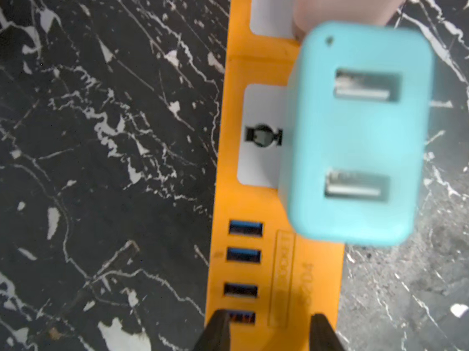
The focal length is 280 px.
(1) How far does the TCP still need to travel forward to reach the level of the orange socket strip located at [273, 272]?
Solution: 0.006 meters
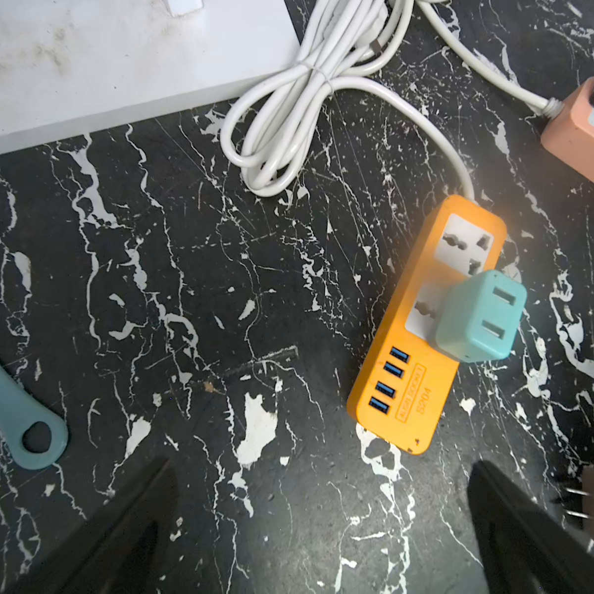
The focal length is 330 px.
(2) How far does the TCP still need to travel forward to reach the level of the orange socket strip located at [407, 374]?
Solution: 0.096 meters
